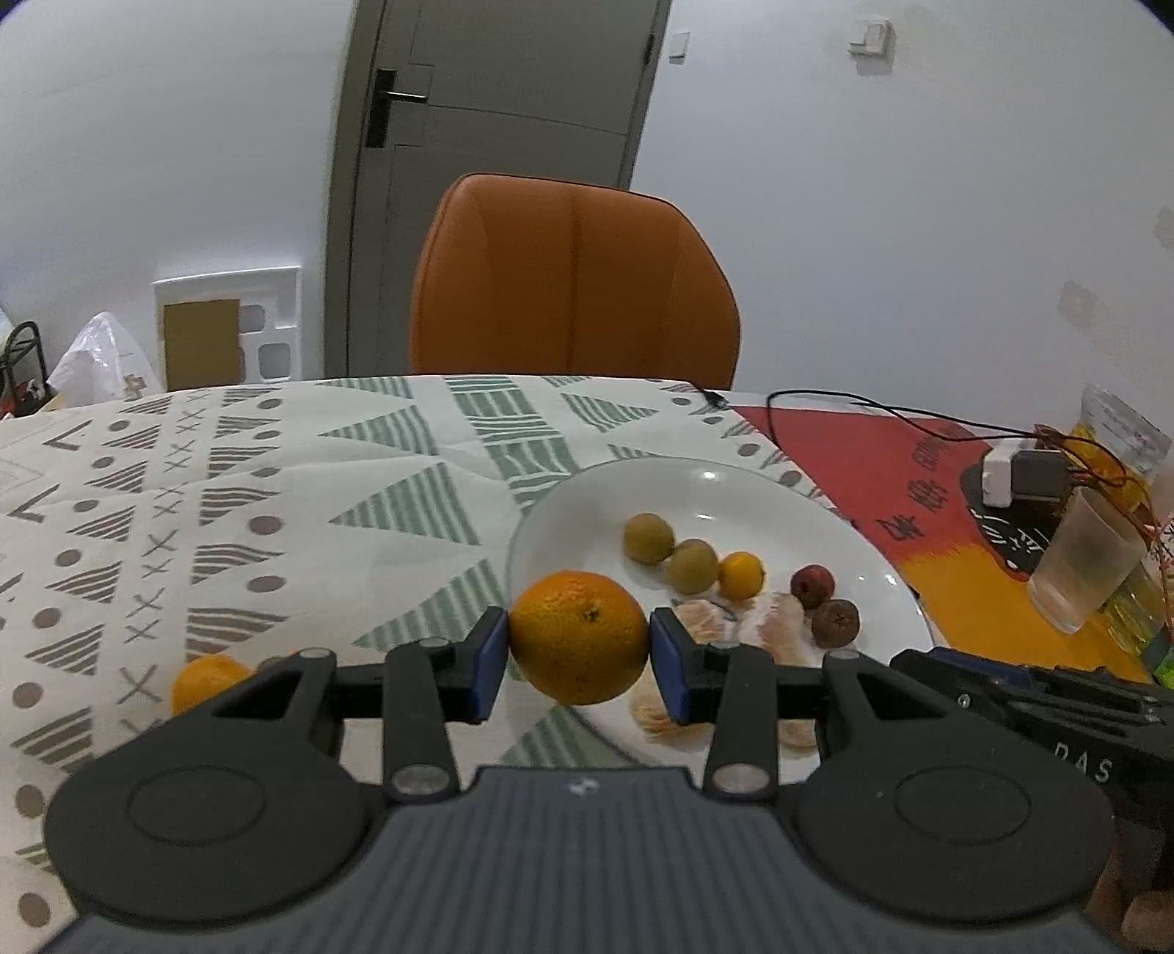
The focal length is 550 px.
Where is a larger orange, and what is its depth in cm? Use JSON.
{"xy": [577, 627], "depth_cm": 13.1}
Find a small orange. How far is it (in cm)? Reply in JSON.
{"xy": [205, 677], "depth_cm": 14.6}
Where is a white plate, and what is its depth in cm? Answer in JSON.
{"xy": [735, 508], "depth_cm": 30.5}
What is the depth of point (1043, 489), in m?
0.415
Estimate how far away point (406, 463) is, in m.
0.316
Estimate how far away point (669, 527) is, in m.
0.276
